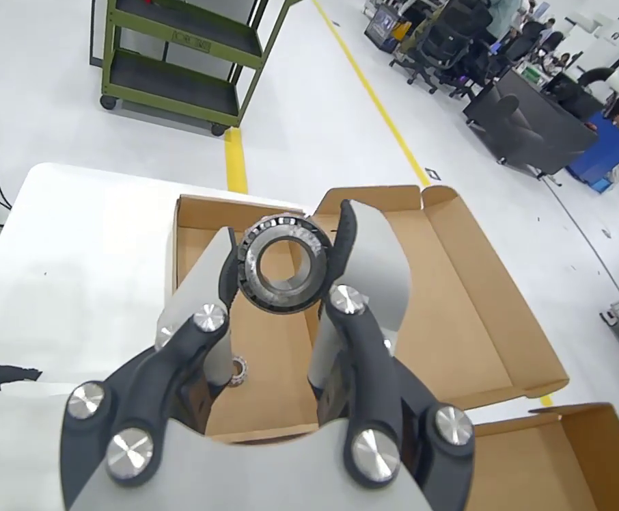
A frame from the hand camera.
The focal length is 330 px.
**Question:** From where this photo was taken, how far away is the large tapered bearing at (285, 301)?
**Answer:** 0.12 m

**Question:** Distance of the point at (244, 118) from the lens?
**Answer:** 1.69 m

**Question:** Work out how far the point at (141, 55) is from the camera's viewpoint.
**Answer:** 1.40 m

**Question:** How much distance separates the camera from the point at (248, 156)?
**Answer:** 1.54 m

